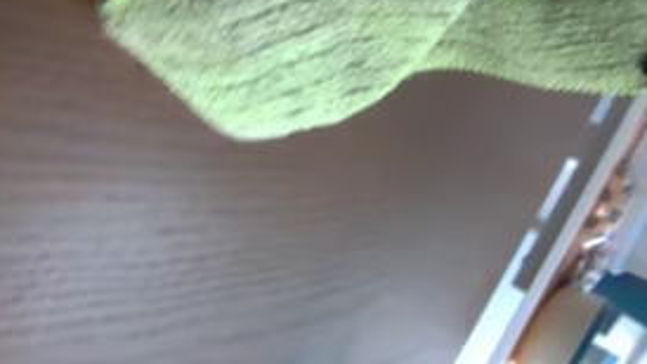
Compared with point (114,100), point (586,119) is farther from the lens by 56.8 cm.
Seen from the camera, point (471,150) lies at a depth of 44.0 cm.
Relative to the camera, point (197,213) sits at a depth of 22.1 cm.
